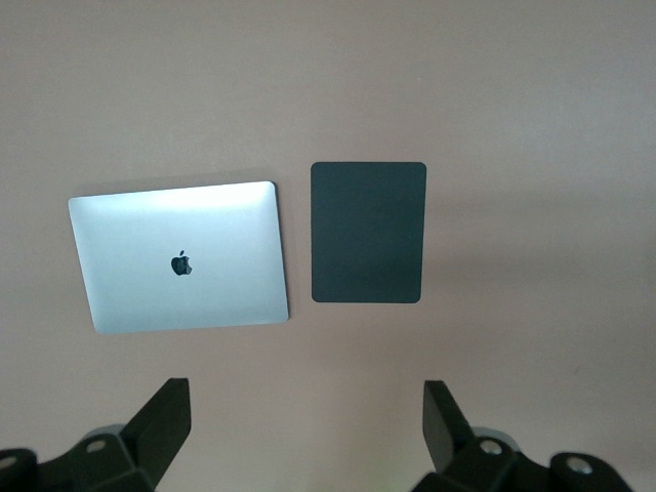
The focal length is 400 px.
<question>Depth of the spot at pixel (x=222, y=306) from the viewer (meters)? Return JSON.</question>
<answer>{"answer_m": 0.60}</answer>
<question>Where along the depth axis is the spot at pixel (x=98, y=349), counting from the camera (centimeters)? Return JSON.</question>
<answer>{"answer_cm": 62}</answer>
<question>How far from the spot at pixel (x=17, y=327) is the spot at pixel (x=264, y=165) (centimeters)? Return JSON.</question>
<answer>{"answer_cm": 47}</answer>
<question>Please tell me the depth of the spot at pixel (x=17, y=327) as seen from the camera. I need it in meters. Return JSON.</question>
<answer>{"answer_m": 0.62}</answer>
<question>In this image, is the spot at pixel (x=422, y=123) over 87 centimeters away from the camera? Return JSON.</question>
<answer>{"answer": false}</answer>
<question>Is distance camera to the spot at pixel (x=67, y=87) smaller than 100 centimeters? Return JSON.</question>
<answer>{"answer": true}</answer>
